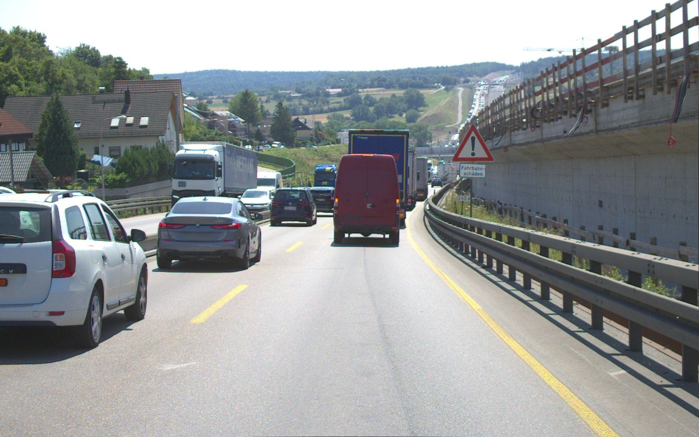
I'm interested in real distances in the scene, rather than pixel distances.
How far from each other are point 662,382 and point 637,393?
0.72m

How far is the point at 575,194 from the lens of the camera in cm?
4459

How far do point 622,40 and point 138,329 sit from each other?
62.0 ft

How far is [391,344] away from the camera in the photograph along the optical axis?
12.6m

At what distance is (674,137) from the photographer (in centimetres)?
2698

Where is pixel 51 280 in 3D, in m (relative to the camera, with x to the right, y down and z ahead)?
(-2.61, 0.58, 10.99)

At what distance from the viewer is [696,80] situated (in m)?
22.3

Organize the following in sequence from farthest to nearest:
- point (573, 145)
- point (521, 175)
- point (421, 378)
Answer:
point (521, 175) → point (573, 145) → point (421, 378)

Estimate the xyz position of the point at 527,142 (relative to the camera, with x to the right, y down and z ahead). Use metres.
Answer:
(7.29, -2.85, 50.37)

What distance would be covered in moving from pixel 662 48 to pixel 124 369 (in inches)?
676

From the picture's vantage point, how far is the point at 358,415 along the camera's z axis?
28.1 ft

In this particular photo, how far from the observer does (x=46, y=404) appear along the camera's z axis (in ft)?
29.0

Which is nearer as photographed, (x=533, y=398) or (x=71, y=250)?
(x=533, y=398)

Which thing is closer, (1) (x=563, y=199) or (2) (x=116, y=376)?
(2) (x=116, y=376)

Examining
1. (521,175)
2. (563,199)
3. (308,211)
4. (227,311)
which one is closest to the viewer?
(227,311)

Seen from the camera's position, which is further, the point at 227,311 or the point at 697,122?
the point at 697,122

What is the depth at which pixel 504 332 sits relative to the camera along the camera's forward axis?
1389 centimetres

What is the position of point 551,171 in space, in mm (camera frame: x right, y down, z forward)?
(8362, -1744, 51134)

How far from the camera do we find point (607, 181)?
126ft

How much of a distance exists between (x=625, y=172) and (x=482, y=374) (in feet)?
84.3

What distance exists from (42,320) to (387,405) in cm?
358

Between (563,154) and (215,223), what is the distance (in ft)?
80.1

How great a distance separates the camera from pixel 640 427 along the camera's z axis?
8.20 m
